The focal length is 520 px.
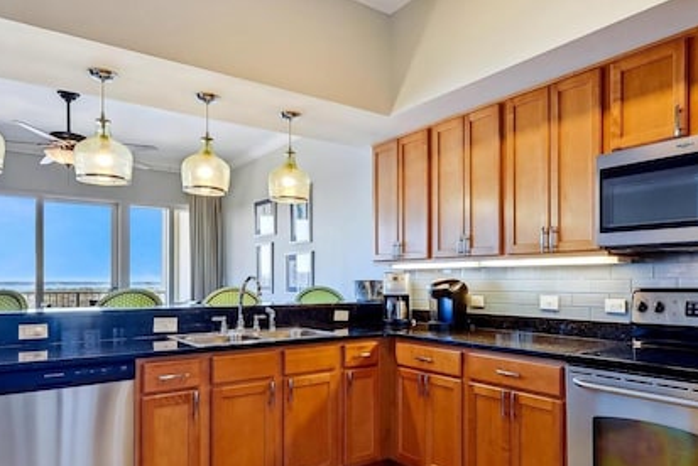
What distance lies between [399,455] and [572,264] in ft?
5.18

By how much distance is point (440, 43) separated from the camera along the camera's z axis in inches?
123

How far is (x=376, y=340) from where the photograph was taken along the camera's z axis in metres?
3.26

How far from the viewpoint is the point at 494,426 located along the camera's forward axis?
2.51m

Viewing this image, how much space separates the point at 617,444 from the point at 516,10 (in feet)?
6.91

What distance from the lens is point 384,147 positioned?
157 inches

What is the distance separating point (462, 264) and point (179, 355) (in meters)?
1.85

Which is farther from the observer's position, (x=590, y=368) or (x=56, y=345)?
(x=56, y=345)

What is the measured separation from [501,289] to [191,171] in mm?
2030

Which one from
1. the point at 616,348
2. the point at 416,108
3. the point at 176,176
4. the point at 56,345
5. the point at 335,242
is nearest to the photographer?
the point at 616,348

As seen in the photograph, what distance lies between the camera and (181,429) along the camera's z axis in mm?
2569

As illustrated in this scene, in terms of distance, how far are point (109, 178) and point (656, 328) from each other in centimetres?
297

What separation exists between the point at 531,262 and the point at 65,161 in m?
3.81

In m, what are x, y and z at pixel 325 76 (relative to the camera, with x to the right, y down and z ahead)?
(-0.12, -0.91, 3.18)

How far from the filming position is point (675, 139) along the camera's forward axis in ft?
7.06

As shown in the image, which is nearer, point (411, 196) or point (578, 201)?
point (578, 201)

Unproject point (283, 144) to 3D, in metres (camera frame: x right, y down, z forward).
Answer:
(-0.76, -1.04, 6.43)

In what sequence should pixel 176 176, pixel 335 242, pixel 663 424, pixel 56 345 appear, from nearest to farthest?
pixel 663 424, pixel 56 345, pixel 335 242, pixel 176 176

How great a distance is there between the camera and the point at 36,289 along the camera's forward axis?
6965 millimetres

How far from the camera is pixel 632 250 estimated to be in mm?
2364

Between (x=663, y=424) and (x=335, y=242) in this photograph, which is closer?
(x=663, y=424)

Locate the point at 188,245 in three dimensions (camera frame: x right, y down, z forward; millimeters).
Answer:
(-2352, 216, 7979)

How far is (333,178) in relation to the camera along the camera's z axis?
17.2ft
